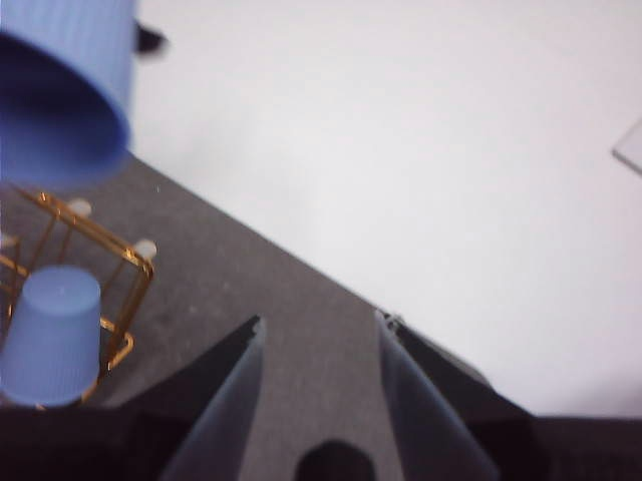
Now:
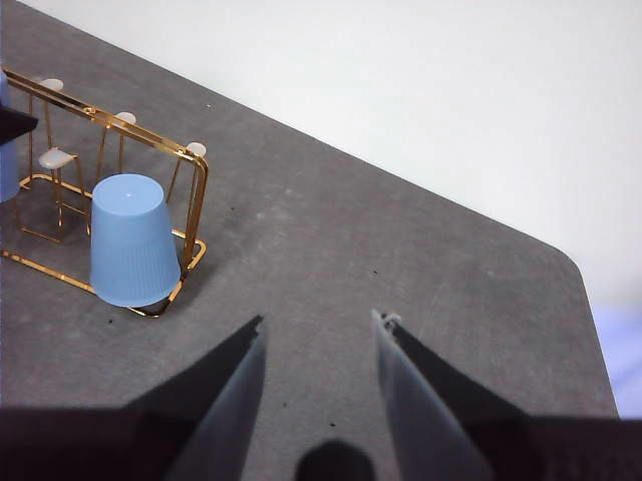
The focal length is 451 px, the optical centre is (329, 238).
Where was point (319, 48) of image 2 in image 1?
[276, 155]
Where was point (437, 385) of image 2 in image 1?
on the gripper
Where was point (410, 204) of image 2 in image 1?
[344, 311]
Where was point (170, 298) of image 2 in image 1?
[82, 397]
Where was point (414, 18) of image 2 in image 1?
[365, 146]
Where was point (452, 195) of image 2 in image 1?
[384, 306]
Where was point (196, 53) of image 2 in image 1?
[154, 139]
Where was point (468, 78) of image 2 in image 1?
[408, 204]
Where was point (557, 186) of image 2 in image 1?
[478, 310]
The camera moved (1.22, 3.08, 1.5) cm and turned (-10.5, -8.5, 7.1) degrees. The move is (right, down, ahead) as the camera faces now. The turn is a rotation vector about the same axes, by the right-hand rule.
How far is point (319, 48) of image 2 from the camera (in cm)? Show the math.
In image 1: (276, 155)
Lens distortion: small
With the camera's turn undone = (276, 155) rotated by (10.5, 8.5, -7.1) degrees = (327, 70)
Shift in y = 70 - 48 = 22 px
Pixels from centre = 70 - 238 = -168 px
Depth = (focal length * move down - pixels from centre * move ahead) / shift = (451 * 3.08 - (-168) * 1.5) / 22 = (1389.08 - (-252)) / 22 = 1641.08 / 22 = 74.6 cm
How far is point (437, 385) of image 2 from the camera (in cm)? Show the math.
In image 1: it moves with the camera, so can't triangulate
Estimated depth ≈ 9.0 cm
